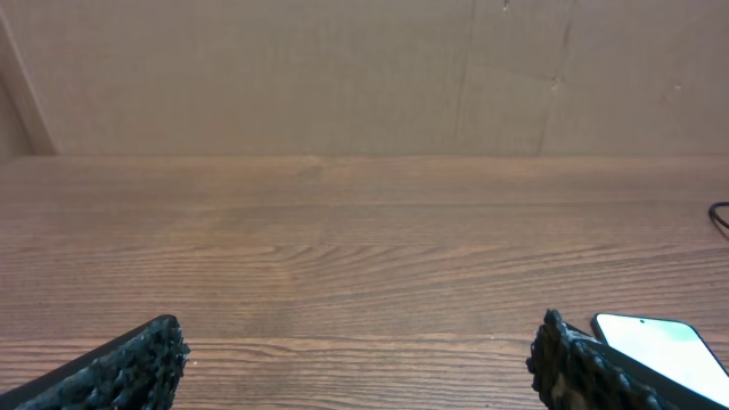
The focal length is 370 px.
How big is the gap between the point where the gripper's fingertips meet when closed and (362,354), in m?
0.206

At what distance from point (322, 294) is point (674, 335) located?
0.947 feet

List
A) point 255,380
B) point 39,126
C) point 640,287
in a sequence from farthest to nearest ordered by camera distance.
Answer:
1. point 39,126
2. point 640,287
3. point 255,380

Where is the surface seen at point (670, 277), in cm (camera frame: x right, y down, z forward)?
(30.0, 7.0, 36.0)

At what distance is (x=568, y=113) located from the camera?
23.21 inches

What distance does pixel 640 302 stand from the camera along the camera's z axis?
332 mm

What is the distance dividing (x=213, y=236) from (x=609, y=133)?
62.5cm

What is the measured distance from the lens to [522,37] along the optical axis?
1.755ft

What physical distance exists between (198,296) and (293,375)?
0.127m

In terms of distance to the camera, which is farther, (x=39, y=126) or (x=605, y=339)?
(x=39, y=126)

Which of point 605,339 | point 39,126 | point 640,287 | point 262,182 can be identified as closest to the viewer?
point 605,339

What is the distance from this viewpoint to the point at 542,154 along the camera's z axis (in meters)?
0.623

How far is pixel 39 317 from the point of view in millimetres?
316

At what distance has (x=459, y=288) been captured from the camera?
1.139 feet

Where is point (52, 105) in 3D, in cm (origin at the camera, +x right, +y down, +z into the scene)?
(-49.7, -16.0, 58.2)

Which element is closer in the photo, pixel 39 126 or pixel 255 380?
pixel 255 380

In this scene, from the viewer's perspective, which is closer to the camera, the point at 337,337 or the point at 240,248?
the point at 337,337

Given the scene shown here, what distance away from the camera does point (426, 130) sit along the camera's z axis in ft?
1.974

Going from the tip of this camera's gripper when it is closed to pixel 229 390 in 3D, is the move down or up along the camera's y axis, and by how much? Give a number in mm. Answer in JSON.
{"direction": "down", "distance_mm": 96}

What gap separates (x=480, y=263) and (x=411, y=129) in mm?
292

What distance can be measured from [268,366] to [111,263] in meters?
0.223

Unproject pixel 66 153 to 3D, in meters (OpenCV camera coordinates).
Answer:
(-0.507, -0.089, 0.621)

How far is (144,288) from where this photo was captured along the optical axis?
13.61 inches

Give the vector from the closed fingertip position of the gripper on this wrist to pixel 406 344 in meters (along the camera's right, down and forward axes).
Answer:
(0.033, 0.076, 0.197)

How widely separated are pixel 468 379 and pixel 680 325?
186 mm

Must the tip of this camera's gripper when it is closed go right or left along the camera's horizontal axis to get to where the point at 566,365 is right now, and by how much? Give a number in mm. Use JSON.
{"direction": "right", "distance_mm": 48}

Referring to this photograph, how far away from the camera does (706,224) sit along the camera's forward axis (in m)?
0.440
